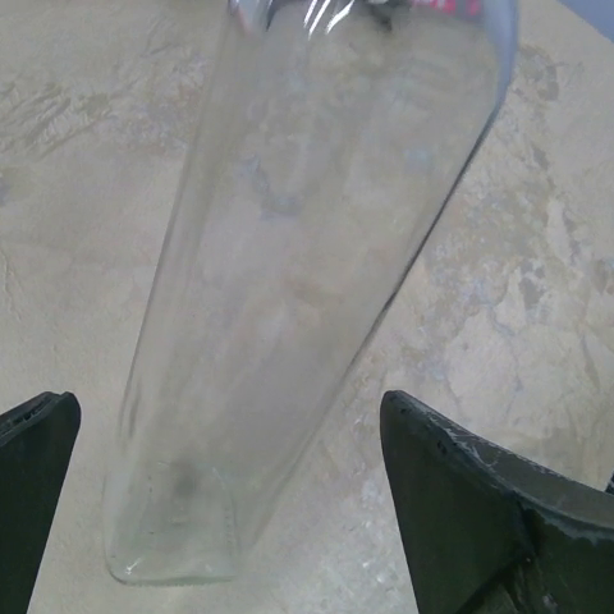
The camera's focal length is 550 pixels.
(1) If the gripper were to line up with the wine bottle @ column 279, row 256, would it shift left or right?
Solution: Right.
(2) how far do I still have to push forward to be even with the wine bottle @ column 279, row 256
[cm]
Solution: 15.3 centimeters.
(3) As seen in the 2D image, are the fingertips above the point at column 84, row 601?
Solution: Yes.
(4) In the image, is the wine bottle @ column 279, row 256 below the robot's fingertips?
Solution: No.
